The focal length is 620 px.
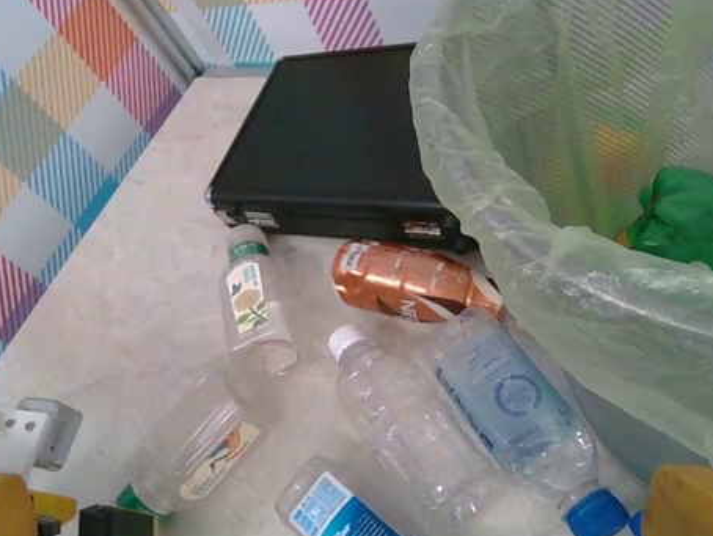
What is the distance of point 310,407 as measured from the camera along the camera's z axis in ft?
1.653

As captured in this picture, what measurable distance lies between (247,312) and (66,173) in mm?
440

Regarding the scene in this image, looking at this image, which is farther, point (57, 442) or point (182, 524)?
point (182, 524)

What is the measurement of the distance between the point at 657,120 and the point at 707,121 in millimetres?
30

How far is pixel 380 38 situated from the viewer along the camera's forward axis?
715 mm

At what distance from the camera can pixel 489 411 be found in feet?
1.276

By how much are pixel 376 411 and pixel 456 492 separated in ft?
0.239

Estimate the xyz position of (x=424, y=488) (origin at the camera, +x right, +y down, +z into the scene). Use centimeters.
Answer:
(4.2, 13.7, 38.6)

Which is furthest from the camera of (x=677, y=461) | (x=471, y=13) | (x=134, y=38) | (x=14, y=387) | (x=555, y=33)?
(x=134, y=38)

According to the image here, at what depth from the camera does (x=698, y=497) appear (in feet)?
0.271

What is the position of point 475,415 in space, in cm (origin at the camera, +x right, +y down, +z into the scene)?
(7.5, 9.4, 39.4)

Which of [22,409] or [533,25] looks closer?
[533,25]

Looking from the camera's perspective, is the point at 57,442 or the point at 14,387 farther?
the point at 14,387

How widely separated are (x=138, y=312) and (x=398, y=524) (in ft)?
1.198

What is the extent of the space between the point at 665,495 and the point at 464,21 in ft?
0.672

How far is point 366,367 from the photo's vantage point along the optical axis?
0.439 meters

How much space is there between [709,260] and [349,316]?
27.3cm

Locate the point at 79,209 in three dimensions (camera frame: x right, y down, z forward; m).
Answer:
(-0.375, -0.078, 0.815)

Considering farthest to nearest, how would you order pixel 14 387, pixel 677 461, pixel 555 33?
pixel 14 387
pixel 555 33
pixel 677 461

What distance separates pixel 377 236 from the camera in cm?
55.1

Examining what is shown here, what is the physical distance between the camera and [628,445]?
1.076ft

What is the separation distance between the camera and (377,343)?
51.3 cm

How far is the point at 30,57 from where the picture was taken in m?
0.726
